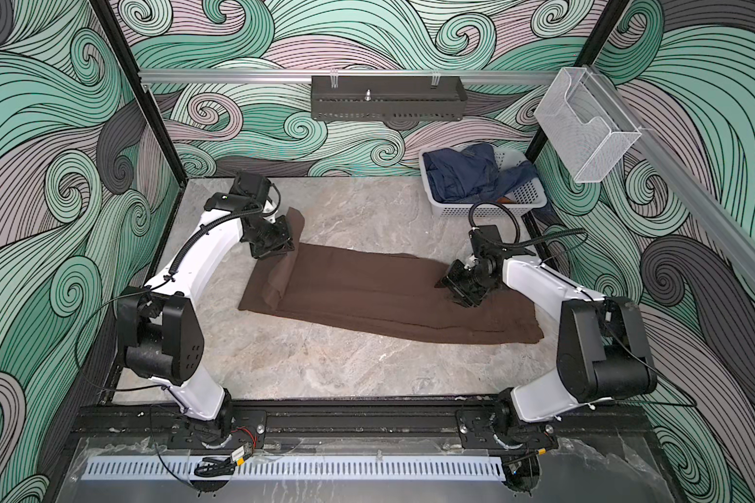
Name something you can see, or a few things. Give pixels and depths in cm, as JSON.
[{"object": "blue denim trousers", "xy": [468, 173], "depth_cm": 114.9}, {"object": "black base rail", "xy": [131, 424], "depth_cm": 75.7}, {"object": "white slotted cable duct", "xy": [431, 468], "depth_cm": 70.7}]
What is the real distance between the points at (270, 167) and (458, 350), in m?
0.815
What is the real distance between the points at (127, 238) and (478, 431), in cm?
97.7
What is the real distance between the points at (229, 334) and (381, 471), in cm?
45.4
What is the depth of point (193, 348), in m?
0.481
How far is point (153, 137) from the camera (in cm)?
110.4
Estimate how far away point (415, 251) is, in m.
1.064
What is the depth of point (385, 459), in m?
0.715
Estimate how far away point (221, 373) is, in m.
0.828
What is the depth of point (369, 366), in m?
0.838
